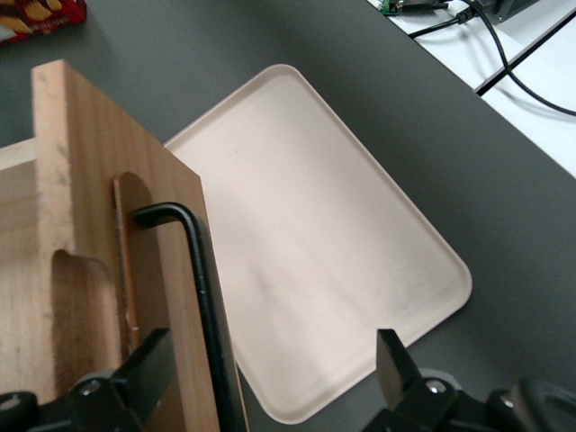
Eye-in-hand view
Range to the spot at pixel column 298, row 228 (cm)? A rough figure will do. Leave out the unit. 43
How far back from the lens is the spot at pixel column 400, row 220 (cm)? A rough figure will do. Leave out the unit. 41
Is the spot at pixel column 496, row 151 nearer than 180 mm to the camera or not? nope
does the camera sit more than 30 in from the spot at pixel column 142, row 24 nope
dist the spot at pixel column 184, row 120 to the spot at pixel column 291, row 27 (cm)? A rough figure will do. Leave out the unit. 20
